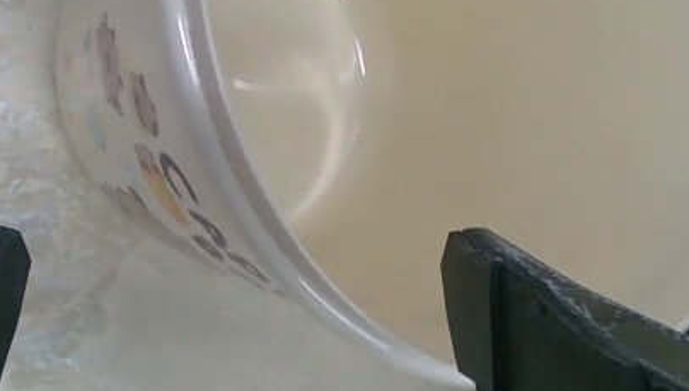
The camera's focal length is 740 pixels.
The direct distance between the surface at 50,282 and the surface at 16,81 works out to 10.5 centimetres.
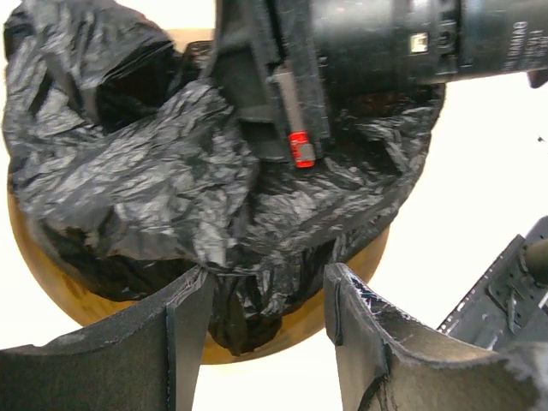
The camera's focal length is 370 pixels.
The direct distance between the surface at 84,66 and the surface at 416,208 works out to 48.0 centimetres.
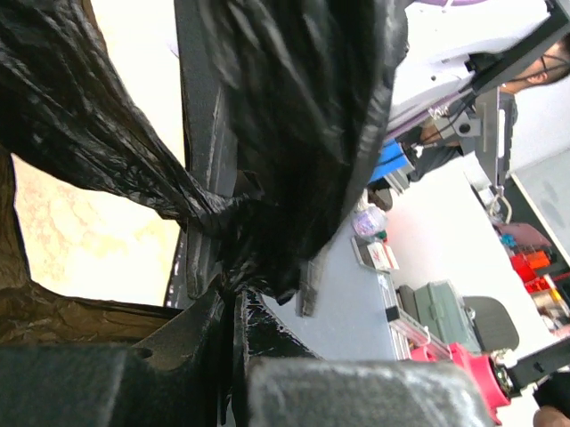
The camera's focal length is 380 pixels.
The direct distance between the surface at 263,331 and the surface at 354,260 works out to 72.8 centimetres.
